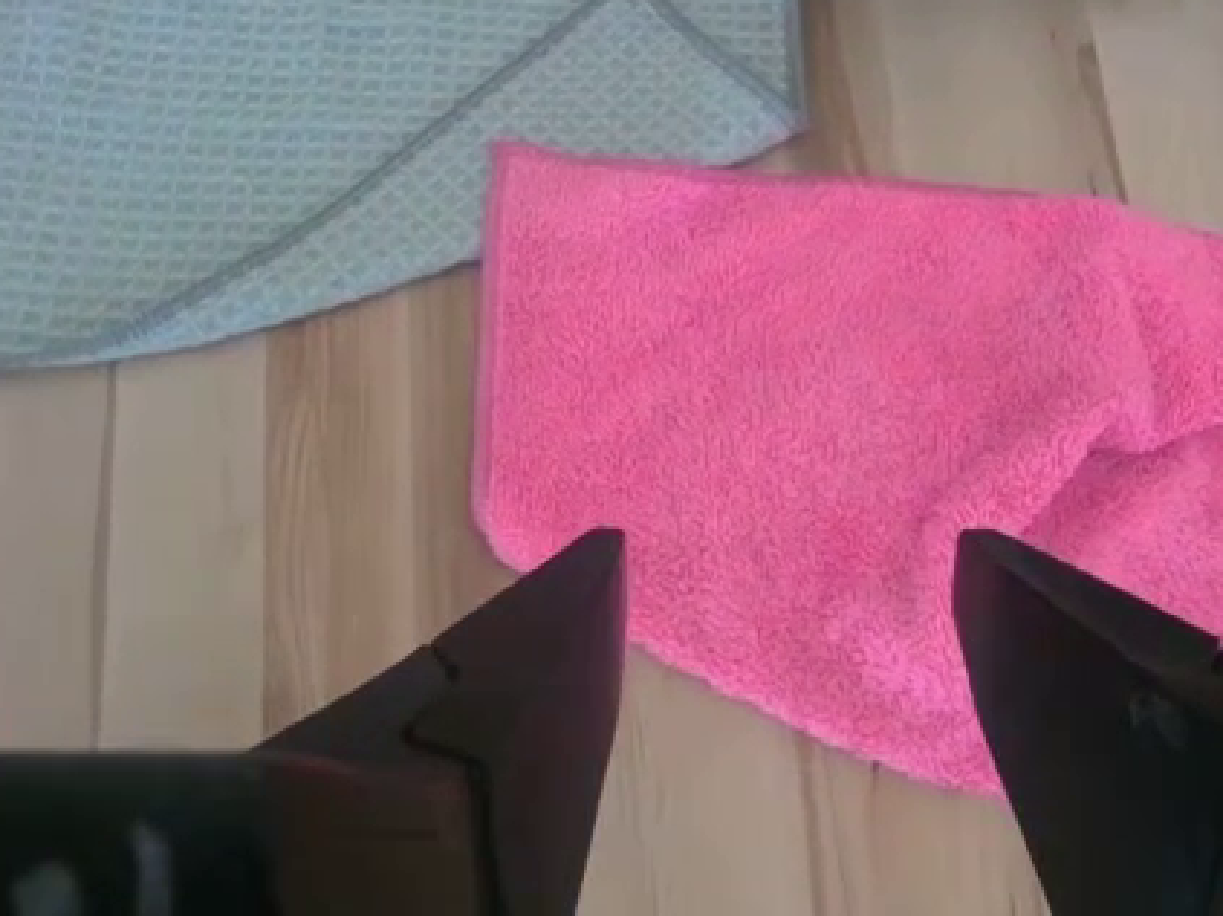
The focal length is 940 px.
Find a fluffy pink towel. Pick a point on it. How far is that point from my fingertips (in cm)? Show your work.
Where the fingertips would meet: pixel (795, 562), depth: about 10.9 cm
Fluffy pink towel: pixel (845, 455), depth: about 30.7 cm
Ahead = object depth - fingertip depth = 30.7 - 10.9 = 19.8 cm
Right of the fingertips: about 3.5 cm
Down from the fingertips: about -0.1 cm
Distance = sqrt(ahead^2 + right^2 + down^2) = sqrt(19.8^2 + 3.5^2 + (-0.1)^2) = 20.1 cm
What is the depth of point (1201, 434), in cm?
32.5
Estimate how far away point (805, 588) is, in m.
0.293
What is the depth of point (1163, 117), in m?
0.366
